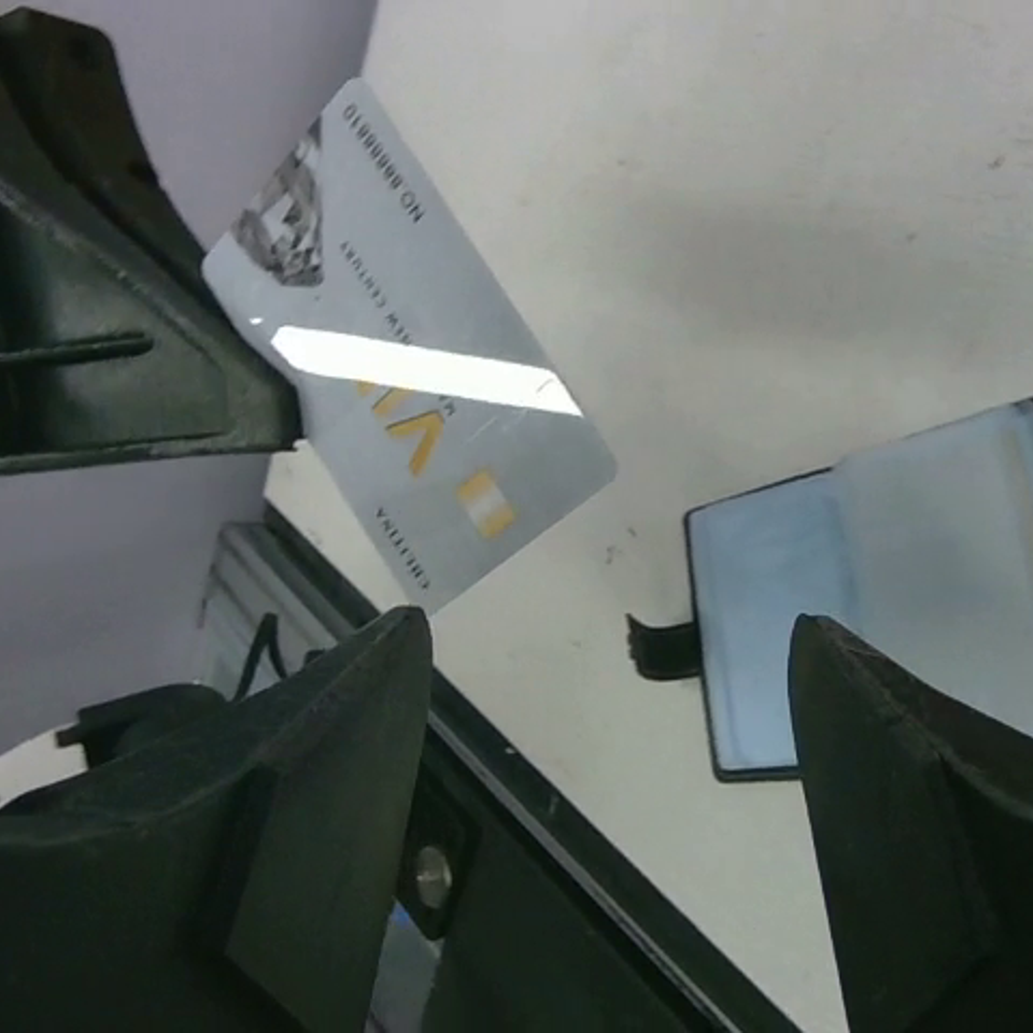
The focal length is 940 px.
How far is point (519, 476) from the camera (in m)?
0.167
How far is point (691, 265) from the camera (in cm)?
38.4
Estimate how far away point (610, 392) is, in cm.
41.4
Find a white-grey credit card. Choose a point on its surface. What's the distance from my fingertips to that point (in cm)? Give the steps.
Where the fingertips would meet: at (606, 629), depth ≈ 14.9 cm
White-grey credit card: at (463, 453), depth ≈ 17.0 cm
Ahead = object depth - fingertip depth = 17.0 - 14.9 = 2.1 cm
Right of the fingertips ≈ -2.6 cm
Down from the fingertips ≈ -2.9 cm
Distance = sqrt(ahead^2 + right^2 + down^2) = sqrt(2.1^2 + (-2.6)^2 + (-2.9)^2) = 4.4 cm
